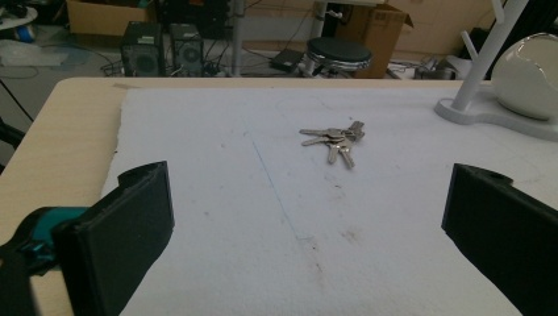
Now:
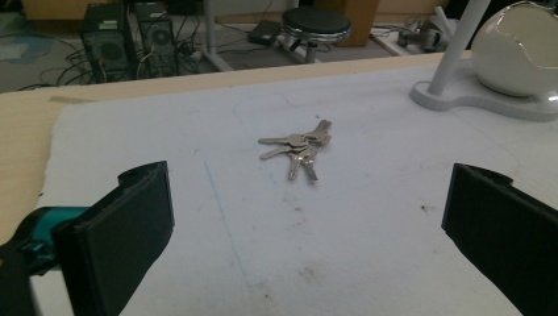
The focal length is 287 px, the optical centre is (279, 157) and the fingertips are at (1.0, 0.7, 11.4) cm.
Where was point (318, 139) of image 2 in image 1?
[354, 134]
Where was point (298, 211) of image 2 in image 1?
[337, 188]
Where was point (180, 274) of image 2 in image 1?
[237, 224]
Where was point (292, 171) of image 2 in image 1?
[331, 157]
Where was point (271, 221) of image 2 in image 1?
[315, 193]
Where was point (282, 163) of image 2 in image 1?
[321, 150]
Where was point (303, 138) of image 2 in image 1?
[340, 132]
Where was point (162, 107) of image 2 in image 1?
[214, 98]
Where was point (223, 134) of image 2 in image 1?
[268, 123]
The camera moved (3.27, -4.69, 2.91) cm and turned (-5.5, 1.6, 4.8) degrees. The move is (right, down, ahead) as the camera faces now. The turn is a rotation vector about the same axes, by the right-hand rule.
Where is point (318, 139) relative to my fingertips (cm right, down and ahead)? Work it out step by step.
In image 1: (354, 134)
Lens distortion: small
With the camera's turn undone = (354, 134) rotated by (5.5, -1.6, -4.8) degrees = (343, 100)
Parallax in y = 100 - 139 = -39 px
Pixels from centre = 100 - 157 = -57 px
Depth = (focal length × move down - pixels from centre × move ahead) / parallax = (287 × (-4.69) - (-57) × 2.91) / (-39) = (-1346.03 - (-165.87)) / (-39) = -1180.16 / (-39) = 30.3 cm
Right of the camera = (x - centre x) × depth / focal length = (318 - 279) × 30.3 / 287 = 4.1 cm
Down from the camera = (y - centre y) × depth / focal length = (139 - 157) × 30.3 / 287 = -1.9 cm
Offset = (right, down, depth) - fingertips = (4.1, -1.9, 30.3) - (1.0, 0.7, 11.4) = (3.1, -2.6, 18.9) cm
Between the fingers? no
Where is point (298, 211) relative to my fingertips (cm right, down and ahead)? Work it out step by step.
In image 1: (337, 188)
Lens distortion: small
With the camera's turn undone = (337, 188) rotated by (5.5, -1.6, -4.8) degrees = (330, 156)
Parallax in y = 156 - 211 = -55 px
Pixels from centre = 156 - 157 = -1 px
Depth = (focal length × move down - pixels from centre × move ahead) / parallax = (287 × (-4.69) - (-1) × 2.91) / (-55) = (-1346.03 - (-2.91)) / (-55) = -1343.12 / (-55) = 24.4 cm
Right of the camera = (x - centre x) × depth / focal length = (298 - 279) × 24.4 / 287 = 1.6 cm
Down from the camera = (y - centre y) × depth / focal length = (211 - 157) × 24.4 / 287 = 4.6 cm
Offset = (right, down, depth) - fingertips = (1.6, 4.6, 24.4) - (1.0, 0.7, 11.4) = (0.6, 3.9, 13.0) cm
Between the fingers? no
